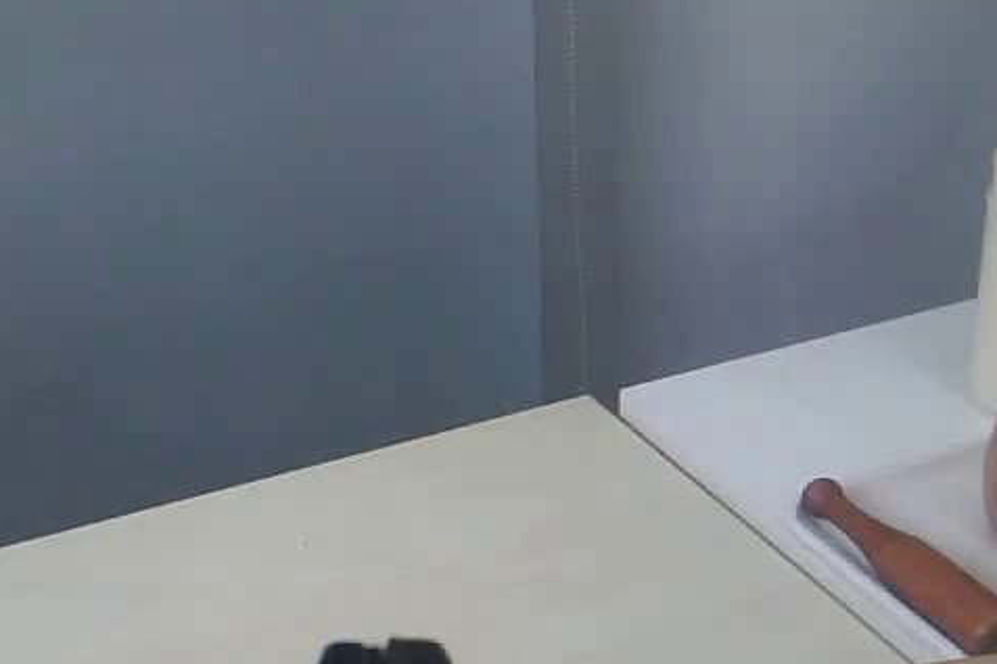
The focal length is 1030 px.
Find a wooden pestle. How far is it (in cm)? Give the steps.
Pixel: (910, 562)
Endpoints: (893, 592), (928, 545)
Size in pixels = √((928 − 893)² + (592 − 545)²) = 59 px
Actual size ≈ 3.0 cm
Depth = focal length × actual size ÷ size in pixels = 1030 × 3.0 ÷ 59 = 52.4 cm
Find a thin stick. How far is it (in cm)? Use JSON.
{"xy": [964, 662], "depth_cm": 48.8}
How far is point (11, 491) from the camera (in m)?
0.959
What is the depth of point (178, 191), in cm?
90.2
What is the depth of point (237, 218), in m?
0.929
